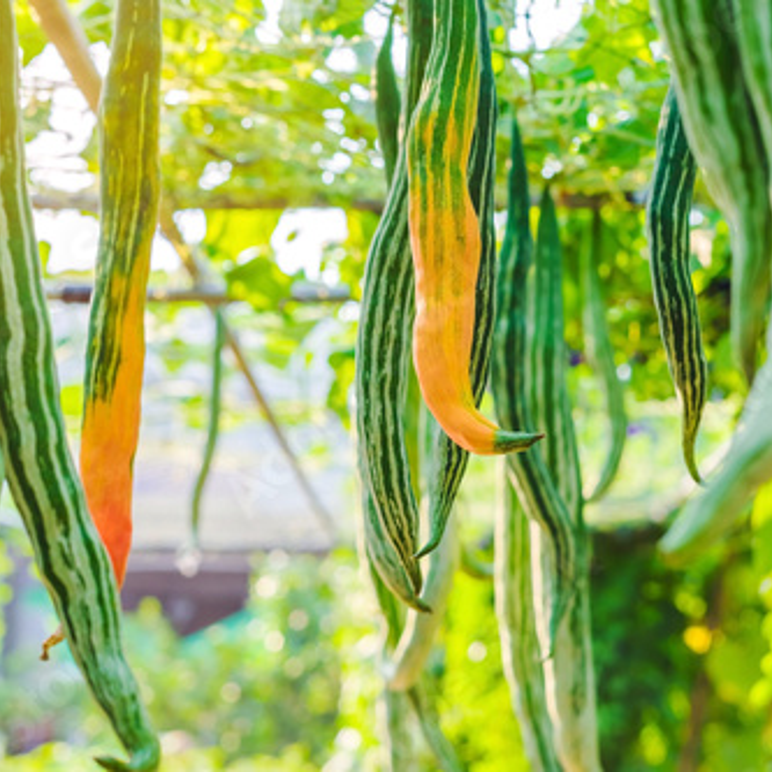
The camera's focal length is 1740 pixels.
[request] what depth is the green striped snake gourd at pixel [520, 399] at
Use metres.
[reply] 1.474 m from the camera.
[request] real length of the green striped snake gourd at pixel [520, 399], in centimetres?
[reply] 43.0 cm, roughly.
